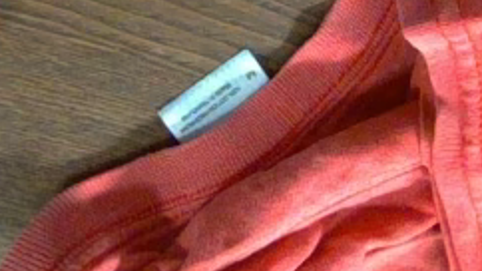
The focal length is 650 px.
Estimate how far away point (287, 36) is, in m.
0.197
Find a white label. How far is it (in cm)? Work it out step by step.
Position in the image: (214, 94)
Edge pixels: (167, 130), (261, 63)
Size in the image = √((261 − 167)² + (130 − 63)²) = 115 px
Real size ≈ 3.5 cm
Depth = focal length × real size / size in the image = 650 × 3.5 / 115 = 19.8 cm
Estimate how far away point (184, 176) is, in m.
0.195
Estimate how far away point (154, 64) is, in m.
0.189
